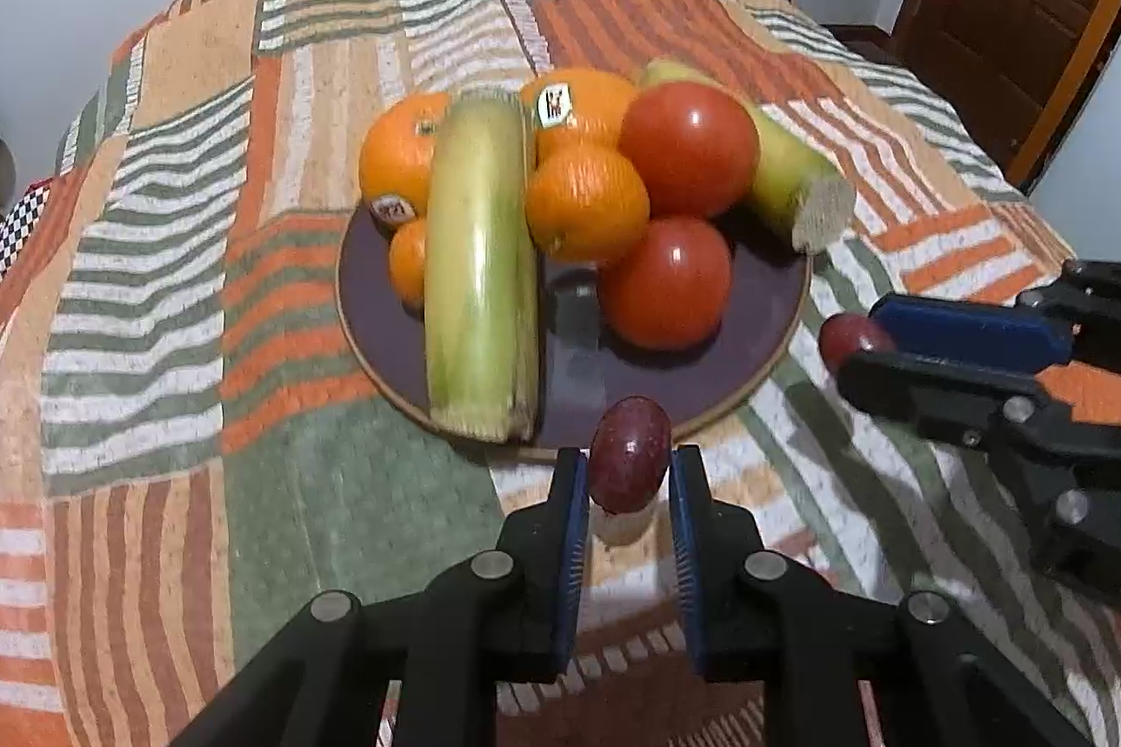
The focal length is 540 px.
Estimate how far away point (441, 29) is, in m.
0.329
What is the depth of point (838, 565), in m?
0.147
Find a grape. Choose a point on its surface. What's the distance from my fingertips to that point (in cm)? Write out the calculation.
Where the fingertips would meet: pixel (631, 467), depth ~ 13.1 cm
Grape: pixel (629, 468), depth ~ 11.6 cm
Forward = object depth - fingertip depth = 11.6 - 13.1 = -1.5 cm
Right of the fingertips ~ 0.0 cm
Down from the fingertips ~ -0.4 cm
Straight-line distance = sqrt(forward**2 + right**2 + down**2) = sqrt((-1.5)**2 + 0.0**2 + (-0.4)**2) = 1.6 cm
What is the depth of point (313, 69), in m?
0.296
